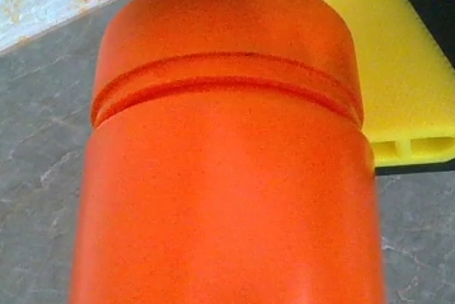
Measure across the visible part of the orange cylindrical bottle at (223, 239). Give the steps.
Actual span ≈ 4.6 cm
Edges: (78, 239), (378, 239)
Span in pixels = 378 - 78 = 300 px
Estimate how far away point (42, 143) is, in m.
0.392
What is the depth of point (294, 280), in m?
0.066
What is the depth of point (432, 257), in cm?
33.6
